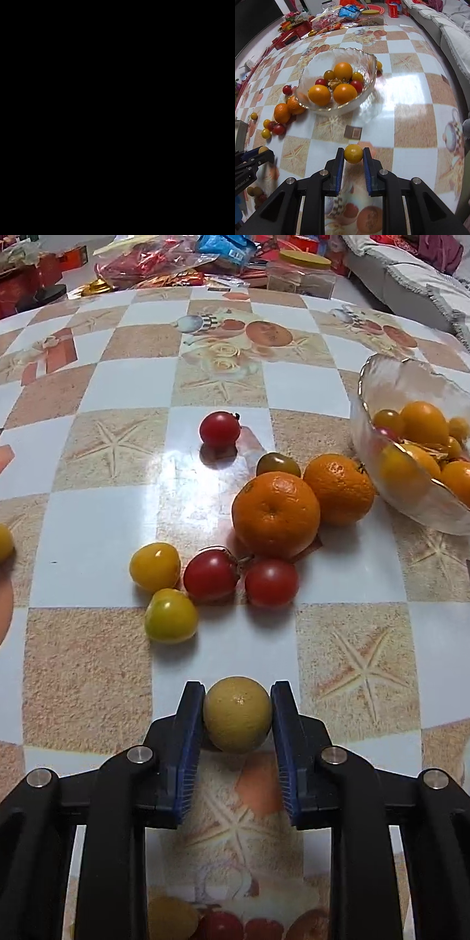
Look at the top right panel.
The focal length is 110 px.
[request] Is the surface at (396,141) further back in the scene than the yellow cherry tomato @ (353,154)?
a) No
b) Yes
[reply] b
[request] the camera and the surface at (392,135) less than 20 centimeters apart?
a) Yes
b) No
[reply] a
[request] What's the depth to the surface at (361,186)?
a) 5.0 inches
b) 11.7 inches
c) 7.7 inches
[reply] a
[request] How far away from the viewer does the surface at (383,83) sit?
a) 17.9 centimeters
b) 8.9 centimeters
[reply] a
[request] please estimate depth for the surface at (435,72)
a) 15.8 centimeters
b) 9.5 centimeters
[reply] a
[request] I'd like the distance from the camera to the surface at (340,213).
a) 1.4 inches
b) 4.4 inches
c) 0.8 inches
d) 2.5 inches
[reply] b
